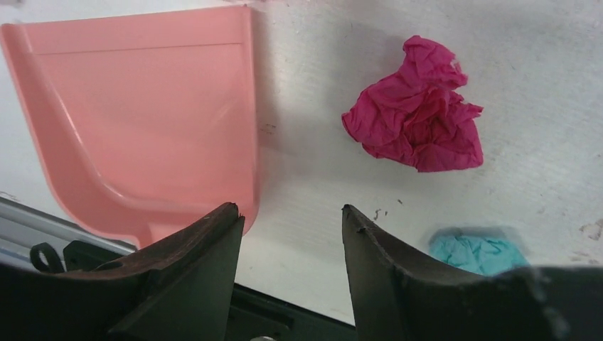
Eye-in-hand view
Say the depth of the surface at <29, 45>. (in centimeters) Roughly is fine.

17 centimetres

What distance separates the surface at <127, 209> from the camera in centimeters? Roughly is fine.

20 centimetres

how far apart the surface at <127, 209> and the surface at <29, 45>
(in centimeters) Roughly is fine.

11 centimetres

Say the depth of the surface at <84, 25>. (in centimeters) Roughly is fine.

16 centimetres

